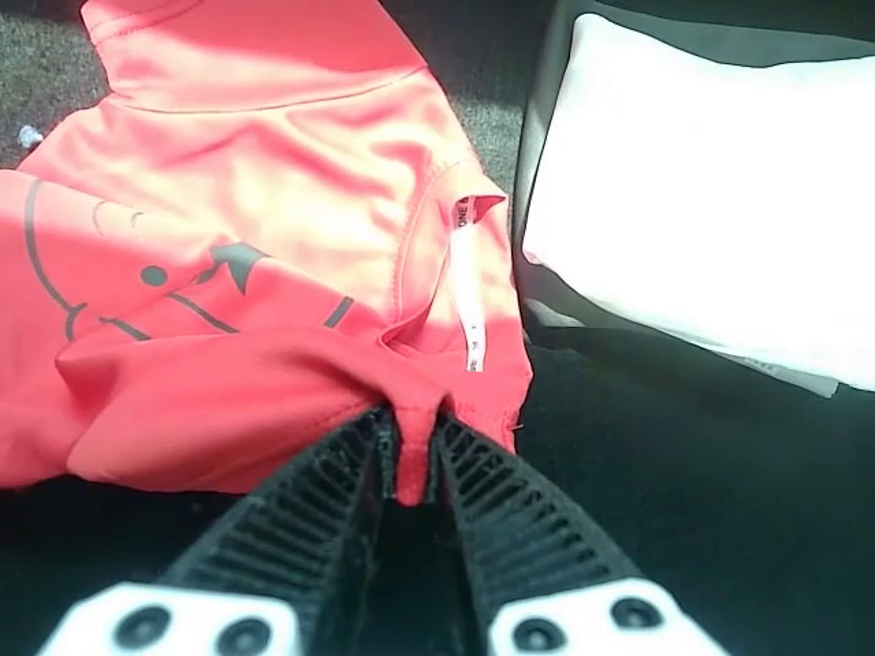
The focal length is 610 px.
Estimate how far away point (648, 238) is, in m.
0.27
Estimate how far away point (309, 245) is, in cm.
23.0
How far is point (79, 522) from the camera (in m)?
0.27
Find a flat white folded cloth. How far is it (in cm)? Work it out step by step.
Position in the image: (711, 205)
Edges: (694, 342), (737, 66)
Apparent span = sqrt((737 - 694)^2 + (342 - 66)^2) = 279 px
Physical span: about 13.0 cm
Depth = focal length * physical span / apparent span = 610 * 13.0 / 279 = 28.4 cm
